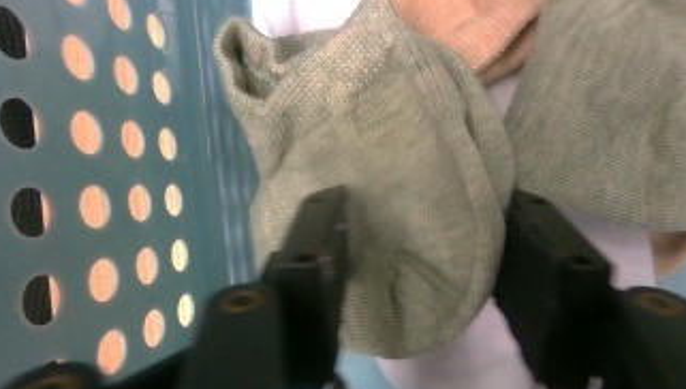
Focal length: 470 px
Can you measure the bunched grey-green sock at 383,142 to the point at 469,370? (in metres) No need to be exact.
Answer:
0.07
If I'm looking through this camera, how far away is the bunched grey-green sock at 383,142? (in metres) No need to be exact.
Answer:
0.10
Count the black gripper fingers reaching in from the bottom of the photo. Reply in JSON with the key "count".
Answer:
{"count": 2}
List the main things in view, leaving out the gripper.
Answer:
socks, plastic basket with holes
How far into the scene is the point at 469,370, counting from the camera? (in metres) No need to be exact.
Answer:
0.12
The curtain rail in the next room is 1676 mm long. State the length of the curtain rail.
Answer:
The curtain rail is 1676 mm long.
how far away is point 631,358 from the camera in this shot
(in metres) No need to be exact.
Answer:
0.06
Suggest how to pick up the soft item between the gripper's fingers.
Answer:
Pinch the fabric gently and lift slowly.
